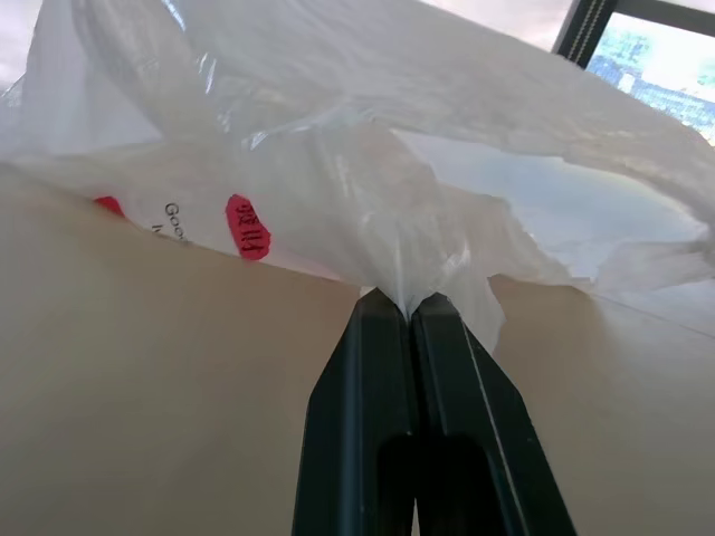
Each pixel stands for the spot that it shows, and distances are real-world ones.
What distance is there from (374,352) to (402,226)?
0.123ft

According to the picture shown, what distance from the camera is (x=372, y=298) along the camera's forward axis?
0.084 metres

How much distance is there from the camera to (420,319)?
7.6 centimetres

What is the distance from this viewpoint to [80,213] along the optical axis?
213 mm

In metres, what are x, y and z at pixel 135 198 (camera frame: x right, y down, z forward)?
(-0.107, -0.034, 0.210)

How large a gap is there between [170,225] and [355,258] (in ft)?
0.485

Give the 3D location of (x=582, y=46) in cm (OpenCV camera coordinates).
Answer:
(39.2, -38.9, 76.1)

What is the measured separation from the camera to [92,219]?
212 millimetres

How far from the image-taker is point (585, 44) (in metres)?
0.759

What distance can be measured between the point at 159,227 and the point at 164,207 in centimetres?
1.1

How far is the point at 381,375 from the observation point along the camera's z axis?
0.063 m

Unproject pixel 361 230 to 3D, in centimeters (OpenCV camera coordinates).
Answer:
(0.1, -0.8, 9.6)

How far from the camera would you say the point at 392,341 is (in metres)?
0.070

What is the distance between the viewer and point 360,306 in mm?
81

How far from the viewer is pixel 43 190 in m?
0.219
